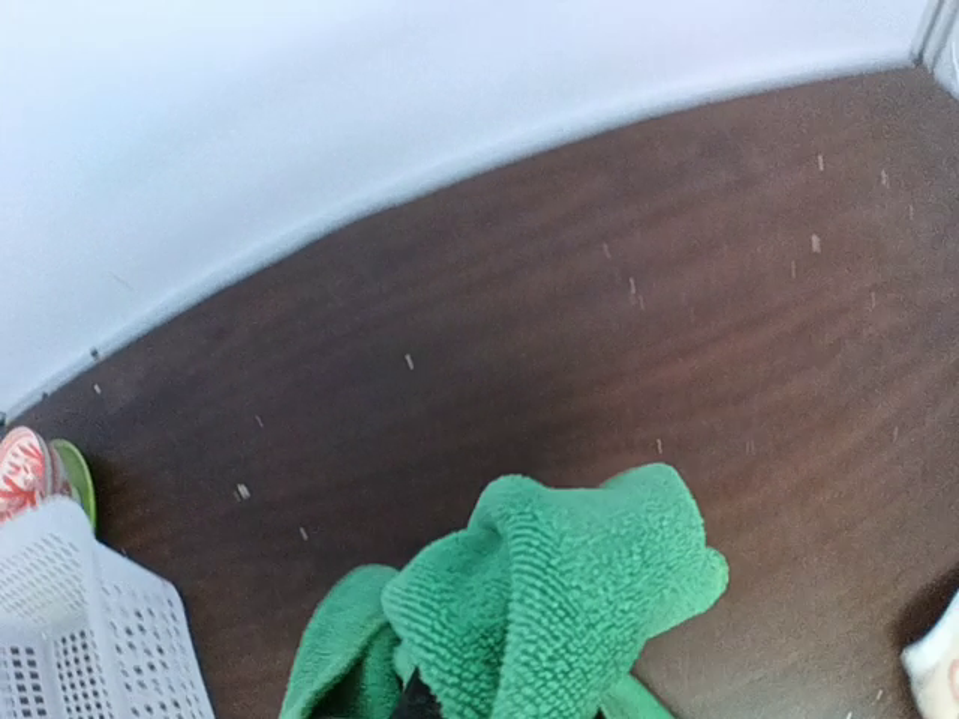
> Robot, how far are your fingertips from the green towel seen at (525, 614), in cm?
2.1 centimetres
